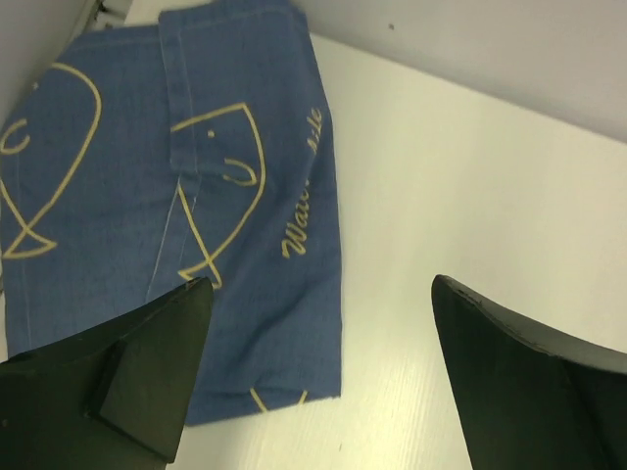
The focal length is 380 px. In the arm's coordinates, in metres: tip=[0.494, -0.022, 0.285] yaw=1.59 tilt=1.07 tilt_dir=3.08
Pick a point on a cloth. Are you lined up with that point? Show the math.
Cloth: pixel (168, 161)
Where the gripper would land if it went straight down: (286, 301)
Offset right in the picture ≈ -0.128 m
Offset up in the picture ≈ 0.145 m
Picture right, in the arm's axes = (cos(yaw), sin(yaw)) = (cos(1.59), sin(1.59)) = (-0.019, 1.000)
Picture up, in the arm's axes = (-sin(yaw), cos(yaw)) = (-1.000, -0.019)
Move = offset right × picture right + offset up × picture up = -0.128 × (-0.019, 1.000) + 0.145 × (-1.000, -0.019) = (-0.143, -0.131) m
Goal = tip + move = (0.494, -0.022) + (-0.143, -0.131) = (0.351, -0.153) m
Length of the move = √((-0.143)² + (-0.131)²) = 0.194 m
Lined up (within 0.02 m)? 0.194 ≥ 0.02, so no
